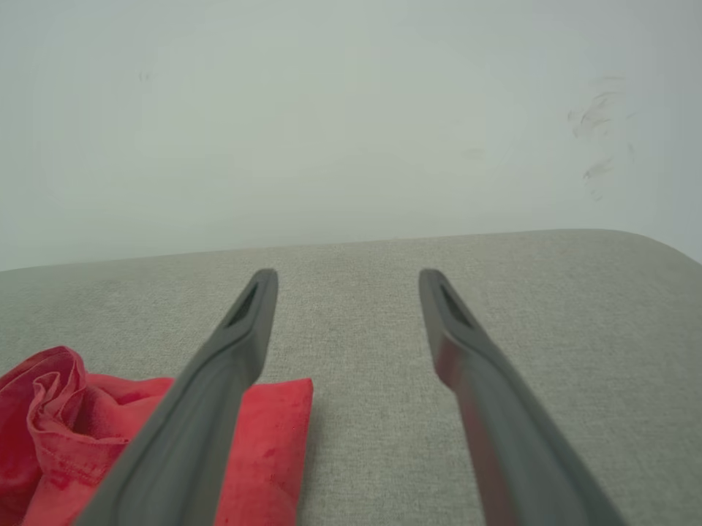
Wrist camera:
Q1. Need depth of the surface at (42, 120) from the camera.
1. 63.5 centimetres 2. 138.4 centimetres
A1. 1

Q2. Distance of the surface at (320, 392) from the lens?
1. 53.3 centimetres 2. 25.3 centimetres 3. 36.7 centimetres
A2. 2

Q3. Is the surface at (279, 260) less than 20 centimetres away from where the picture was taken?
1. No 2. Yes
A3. 1

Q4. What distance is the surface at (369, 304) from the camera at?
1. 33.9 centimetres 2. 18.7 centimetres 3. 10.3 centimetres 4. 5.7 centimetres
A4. 1

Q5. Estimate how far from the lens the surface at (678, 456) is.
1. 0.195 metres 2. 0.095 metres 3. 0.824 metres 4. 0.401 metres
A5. 1

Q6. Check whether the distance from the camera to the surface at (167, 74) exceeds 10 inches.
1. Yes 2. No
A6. 1

